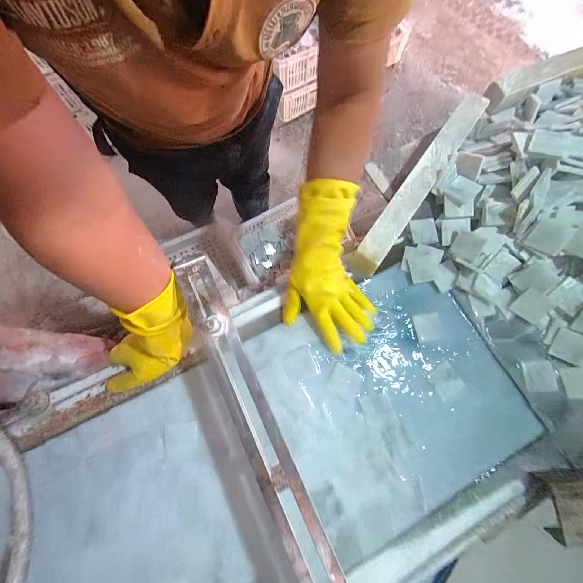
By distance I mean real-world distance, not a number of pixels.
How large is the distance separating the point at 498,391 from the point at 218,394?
484 mm

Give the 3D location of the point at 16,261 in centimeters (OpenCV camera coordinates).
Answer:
(-148.1, -16.0, 141.0)

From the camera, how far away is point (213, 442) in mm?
416

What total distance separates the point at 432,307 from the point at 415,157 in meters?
0.313

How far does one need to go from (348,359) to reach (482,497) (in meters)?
0.279

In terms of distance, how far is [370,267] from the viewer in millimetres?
482

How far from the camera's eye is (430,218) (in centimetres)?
53.1

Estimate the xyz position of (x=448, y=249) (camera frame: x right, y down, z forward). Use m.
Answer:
(0.308, -0.082, 0.515)

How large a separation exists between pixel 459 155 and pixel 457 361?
387 mm

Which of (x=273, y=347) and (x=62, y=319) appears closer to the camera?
(x=273, y=347)

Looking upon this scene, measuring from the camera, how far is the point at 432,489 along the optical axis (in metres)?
0.404

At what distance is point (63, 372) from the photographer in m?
0.725

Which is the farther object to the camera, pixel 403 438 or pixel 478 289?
pixel 478 289

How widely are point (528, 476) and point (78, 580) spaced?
670 mm

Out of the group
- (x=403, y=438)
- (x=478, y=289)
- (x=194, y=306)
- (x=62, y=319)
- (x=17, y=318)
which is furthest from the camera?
(x=17, y=318)

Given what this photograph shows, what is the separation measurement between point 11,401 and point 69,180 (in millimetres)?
479

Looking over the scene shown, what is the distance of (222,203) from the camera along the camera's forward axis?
1303 millimetres

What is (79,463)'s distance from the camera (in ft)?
1.316

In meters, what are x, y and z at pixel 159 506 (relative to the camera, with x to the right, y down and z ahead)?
(-0.196, 0.319, 0.388)

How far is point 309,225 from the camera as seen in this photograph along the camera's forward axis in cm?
41.0

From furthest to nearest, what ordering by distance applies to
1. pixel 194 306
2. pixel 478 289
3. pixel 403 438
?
pixel 478 289 > pixel 403 438 > pixel 194 306

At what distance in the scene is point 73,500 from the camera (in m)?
0.390
